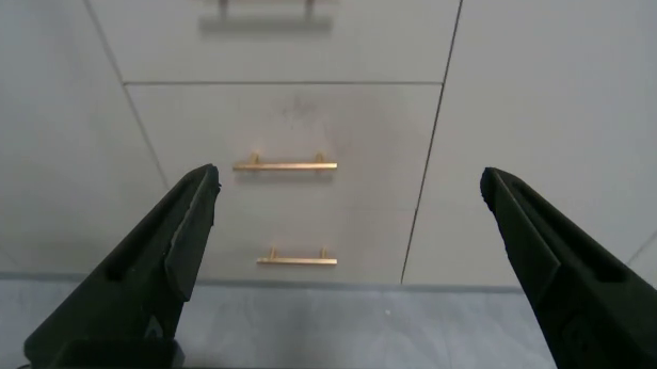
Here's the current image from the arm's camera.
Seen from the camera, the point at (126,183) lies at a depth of 61.1 cm.
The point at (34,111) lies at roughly 50.5 cm from the camera.
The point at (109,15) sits 40.3 cm from the camera.
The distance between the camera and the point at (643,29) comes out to 42.4 cm.
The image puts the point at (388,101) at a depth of 49.0 cm.
